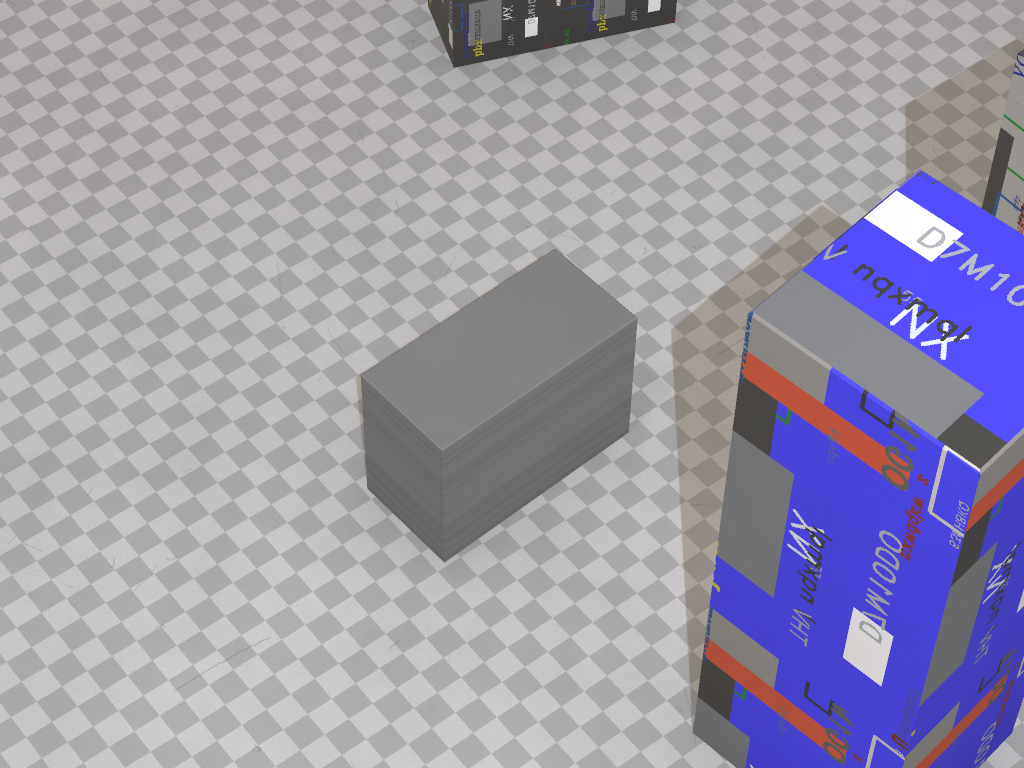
**Question:** Compute the depth of the box at <876, 502> in camera coordinates. Answer in centimetres.
**Answer:** 62.6 centimetres

**Question:** Q: distance between the block at <498, 403> and the box at <876, 502>? Answer in centimetres.
**Answer:** 18.5 centimetres

**Question:** I'm trying to figure out if the spot at <737, 747> or the spot at <222, 169> is closer to the camera. Which?
**Answer:** the spot at <737, 747>

**Question:** Determine whether the block at <498, 403> is located at a distance greater than 100 centimetres from the camera. Answer yes or no.
**Answer:** no

**Question:** What's the range from the camera to the spot at <499, 346>? Answer in centimetres.
**Answer:** 79.5 centimetres

**Question:** Camera distance of the spot at <412, 591>? Answer in centimetres.
**Answer:** 81.0 centimetres

